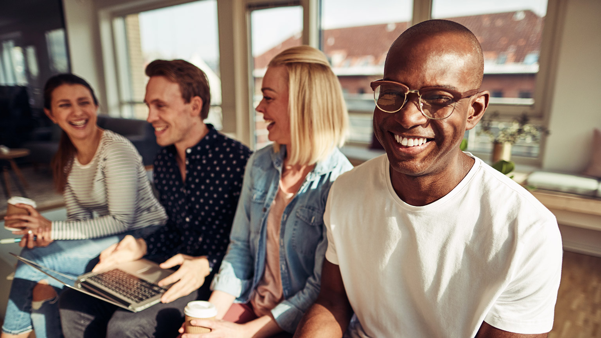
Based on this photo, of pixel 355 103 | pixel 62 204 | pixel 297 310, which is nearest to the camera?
pixel 297 310

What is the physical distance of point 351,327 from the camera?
100 centimetres

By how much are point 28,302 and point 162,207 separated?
0.61 metres

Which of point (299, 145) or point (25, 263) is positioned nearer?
point (299, 145)

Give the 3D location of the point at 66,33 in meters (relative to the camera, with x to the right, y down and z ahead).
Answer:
(-1.53, -0.89, 2.38)

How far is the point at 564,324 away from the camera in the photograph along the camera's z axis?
196cm

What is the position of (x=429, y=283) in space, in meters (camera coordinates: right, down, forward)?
(0.28, 0.25, 0.79)

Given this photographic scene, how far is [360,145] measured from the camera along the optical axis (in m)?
4.16

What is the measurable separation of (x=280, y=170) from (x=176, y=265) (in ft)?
1.72

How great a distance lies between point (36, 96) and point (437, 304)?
2.46 m

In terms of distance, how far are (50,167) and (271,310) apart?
1.86m

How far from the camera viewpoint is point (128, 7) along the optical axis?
2707mm

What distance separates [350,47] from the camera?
396 cm

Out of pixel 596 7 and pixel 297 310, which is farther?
pixel 596 7

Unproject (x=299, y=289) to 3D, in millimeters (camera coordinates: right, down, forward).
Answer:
(-4, 386, 1164)

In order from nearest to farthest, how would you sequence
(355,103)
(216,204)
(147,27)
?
(216,204)
(147,27)
(355,103)

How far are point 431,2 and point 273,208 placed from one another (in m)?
3.00

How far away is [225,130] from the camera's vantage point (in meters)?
3.68

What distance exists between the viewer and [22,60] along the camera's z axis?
2178mm

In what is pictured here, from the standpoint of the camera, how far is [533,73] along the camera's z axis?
310 centimetres

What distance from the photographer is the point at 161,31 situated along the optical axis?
330 cm

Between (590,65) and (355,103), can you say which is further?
(355,103)

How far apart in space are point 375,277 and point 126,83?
254cm
